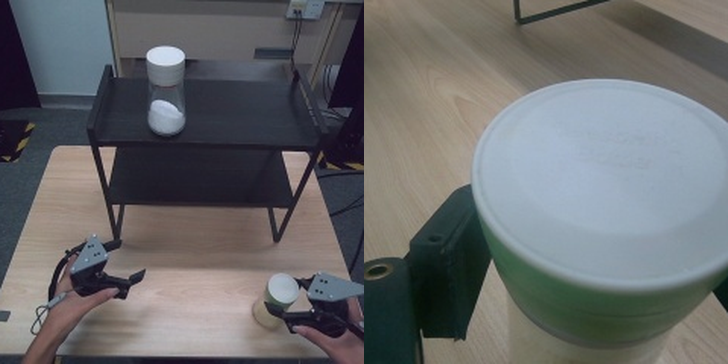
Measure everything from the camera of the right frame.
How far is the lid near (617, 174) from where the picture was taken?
around 6.7 cm
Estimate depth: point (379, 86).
around 31.5 cm
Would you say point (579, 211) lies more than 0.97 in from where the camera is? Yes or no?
yes
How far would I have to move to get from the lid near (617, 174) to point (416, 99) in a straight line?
around 27.5 cm
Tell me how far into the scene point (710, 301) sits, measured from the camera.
around 16.5 cm
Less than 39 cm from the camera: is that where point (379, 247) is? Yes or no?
yes
